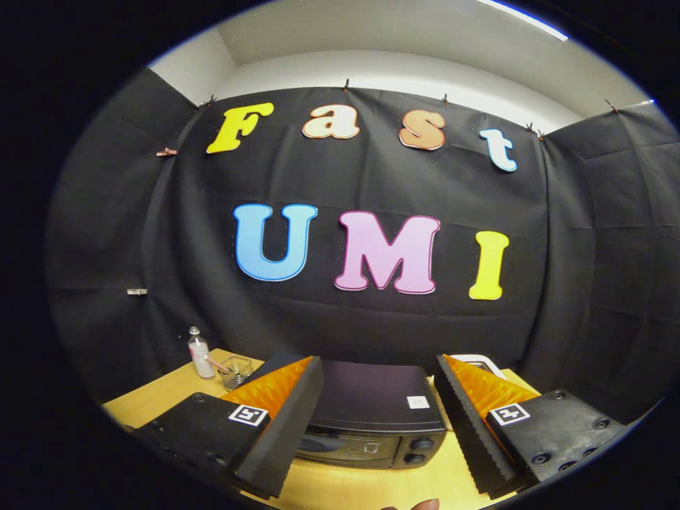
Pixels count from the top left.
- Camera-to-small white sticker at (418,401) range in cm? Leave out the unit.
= 28.2
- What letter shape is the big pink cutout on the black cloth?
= The letter M
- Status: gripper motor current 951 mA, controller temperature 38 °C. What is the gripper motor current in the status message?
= 951 mA
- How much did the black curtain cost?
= I can't tell the curtain's price from the photo.
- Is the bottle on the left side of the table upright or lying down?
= Upright
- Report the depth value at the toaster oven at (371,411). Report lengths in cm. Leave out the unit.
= 26.7
